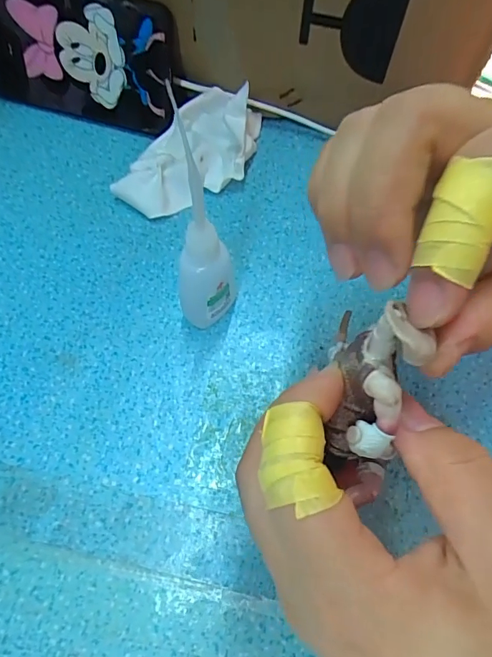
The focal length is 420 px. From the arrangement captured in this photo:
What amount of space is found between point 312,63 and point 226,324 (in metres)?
0.181

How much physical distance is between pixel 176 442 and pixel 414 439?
129 mm

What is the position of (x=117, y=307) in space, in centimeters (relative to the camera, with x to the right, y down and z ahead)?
(-7.7, -1.1, 25.5)

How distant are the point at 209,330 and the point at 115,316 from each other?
0.057 meters

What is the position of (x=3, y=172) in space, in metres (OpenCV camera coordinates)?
(-0.170, -0.107, 0.310)

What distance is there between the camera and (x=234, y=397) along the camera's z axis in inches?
8.97

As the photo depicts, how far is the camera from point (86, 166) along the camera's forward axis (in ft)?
1.030

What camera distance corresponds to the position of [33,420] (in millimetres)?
218

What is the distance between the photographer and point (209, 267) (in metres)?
0.214

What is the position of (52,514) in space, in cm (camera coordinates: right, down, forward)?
(-9.3, 9.0, 19.4)

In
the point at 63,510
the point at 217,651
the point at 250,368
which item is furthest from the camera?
the point at 250,368

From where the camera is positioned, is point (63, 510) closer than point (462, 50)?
Yes

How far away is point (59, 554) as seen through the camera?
185mm

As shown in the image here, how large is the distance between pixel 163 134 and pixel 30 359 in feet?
0.614

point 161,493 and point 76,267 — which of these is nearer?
point 161,493

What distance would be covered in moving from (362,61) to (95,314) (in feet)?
0.741

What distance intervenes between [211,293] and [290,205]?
0.350 ft

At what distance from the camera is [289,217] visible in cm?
29.2

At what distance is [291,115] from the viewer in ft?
1.070

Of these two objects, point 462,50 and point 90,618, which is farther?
point 462,50

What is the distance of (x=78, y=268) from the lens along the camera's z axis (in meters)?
0.270

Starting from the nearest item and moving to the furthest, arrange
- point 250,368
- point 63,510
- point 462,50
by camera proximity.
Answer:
point 63,510
point 250,368
point 462,50

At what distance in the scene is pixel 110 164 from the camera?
0.317 meters
